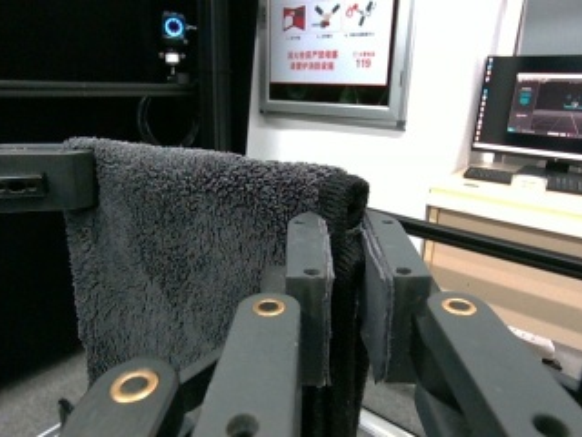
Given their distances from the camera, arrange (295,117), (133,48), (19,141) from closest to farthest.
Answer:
1. (19,141)
2. (133,48)
3. (295,117)

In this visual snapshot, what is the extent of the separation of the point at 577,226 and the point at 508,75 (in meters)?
0.677

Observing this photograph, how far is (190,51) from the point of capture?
1371 millimetres

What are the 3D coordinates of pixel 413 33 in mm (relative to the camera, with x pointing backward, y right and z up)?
(-1168, 369, 555)

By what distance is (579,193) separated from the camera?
3.947 ft

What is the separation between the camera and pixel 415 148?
1281 mm

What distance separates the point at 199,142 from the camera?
1.493 m

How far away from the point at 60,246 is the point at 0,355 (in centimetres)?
39.5

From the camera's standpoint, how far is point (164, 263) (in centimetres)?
15.9

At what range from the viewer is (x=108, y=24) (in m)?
1.198

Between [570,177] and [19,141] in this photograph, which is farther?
[570,177]

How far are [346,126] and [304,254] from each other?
4.584ft

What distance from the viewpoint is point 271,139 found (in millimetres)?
1667

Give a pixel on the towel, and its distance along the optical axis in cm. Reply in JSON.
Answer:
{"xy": [186, 246], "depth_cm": 14.6}

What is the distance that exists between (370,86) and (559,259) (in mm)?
787

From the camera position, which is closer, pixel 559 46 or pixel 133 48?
pixel 133 48

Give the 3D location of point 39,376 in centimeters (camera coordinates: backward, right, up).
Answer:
(-147.3, -92.0, -57.6)

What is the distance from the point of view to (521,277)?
1.203 metres
